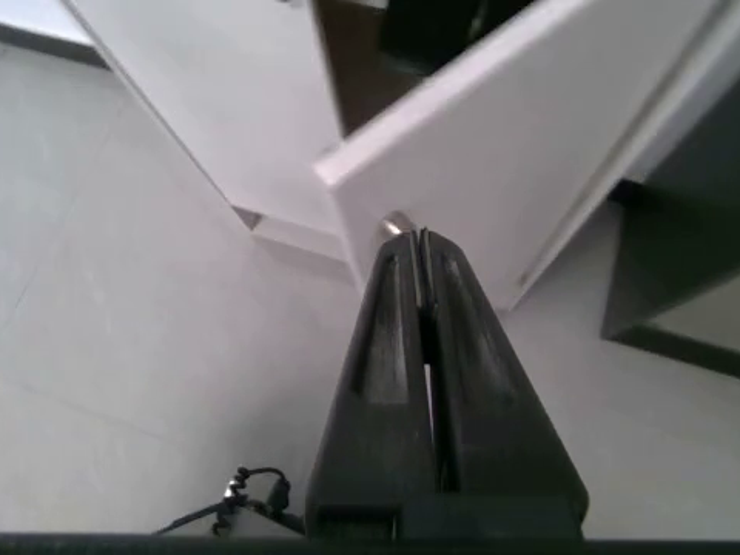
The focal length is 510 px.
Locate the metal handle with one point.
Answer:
(393, 227)

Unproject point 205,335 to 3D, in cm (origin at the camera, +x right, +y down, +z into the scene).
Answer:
(-33.1, 11.7, 102.7)

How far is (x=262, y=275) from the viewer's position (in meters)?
1.05

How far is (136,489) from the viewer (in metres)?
0.96

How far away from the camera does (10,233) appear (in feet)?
3.73

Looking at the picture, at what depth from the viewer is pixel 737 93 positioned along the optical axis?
0.60 m

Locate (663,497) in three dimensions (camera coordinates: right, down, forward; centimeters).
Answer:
(52.2, 39.0, 87.3)

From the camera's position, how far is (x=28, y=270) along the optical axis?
1.11 m

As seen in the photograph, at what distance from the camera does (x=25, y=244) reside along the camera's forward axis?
112.6 cm

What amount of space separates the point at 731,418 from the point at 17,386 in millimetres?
1395

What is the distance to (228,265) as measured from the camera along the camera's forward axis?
106.2 centimetres

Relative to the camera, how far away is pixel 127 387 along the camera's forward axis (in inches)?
40.10

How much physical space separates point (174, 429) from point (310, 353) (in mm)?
299

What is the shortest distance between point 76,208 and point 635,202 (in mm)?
1170

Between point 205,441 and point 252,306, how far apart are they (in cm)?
27.5
